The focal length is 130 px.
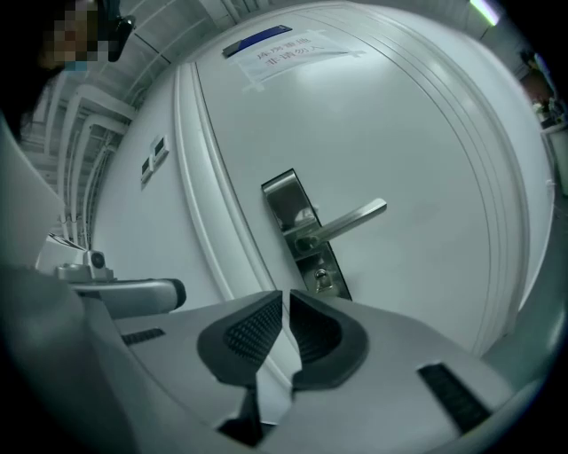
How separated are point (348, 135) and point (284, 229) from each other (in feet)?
0.70

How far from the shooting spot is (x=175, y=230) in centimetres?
31.2

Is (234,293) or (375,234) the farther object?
(234,293)

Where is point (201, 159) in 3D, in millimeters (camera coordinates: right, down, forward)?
(-200, -157, 270)

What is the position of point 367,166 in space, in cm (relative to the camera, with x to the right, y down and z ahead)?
(14.7, -10.4, 20.4)

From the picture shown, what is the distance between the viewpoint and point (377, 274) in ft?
0.67

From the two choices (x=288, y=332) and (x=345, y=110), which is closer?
(x=345, y=110)

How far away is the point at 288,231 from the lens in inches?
9.04

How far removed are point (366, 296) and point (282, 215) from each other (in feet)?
0.72

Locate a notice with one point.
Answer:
[274,43]

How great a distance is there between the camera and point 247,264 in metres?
0.26

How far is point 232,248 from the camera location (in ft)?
0.84

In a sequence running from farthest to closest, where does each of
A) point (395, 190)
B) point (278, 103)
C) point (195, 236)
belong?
point (195, 236) → point (278, 103) → point (395, 190)

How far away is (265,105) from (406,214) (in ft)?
1.20

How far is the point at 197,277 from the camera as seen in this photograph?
298 millimetres

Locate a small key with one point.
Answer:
(320, 280)

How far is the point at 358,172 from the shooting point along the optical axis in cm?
20.9

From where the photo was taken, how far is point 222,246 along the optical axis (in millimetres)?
255

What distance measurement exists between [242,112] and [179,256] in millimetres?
410
